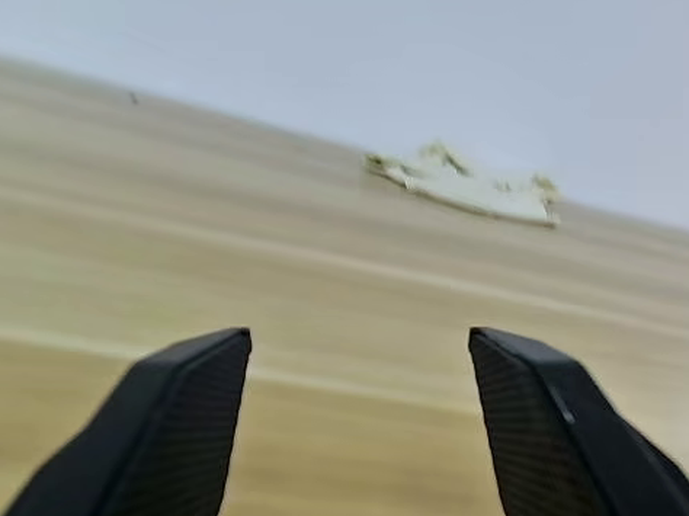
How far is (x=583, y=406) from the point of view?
6.5cm

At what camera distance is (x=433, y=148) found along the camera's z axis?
0.60 metres

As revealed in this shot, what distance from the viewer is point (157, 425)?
57 mm

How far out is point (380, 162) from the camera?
558 millimetres

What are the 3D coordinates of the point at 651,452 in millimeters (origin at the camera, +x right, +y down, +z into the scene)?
(42, 27, 61)

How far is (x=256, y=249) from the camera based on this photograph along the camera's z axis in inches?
11.04

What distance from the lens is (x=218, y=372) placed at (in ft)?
0.26

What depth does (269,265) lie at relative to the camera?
0.877ft

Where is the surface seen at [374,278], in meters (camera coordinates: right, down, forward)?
(0.019, 0.014, 0.290)

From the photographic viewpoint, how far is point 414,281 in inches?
11.96

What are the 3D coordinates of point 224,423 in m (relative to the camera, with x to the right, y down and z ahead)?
(-0.023, 0.032, 0.082)

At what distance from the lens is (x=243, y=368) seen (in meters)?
0.10
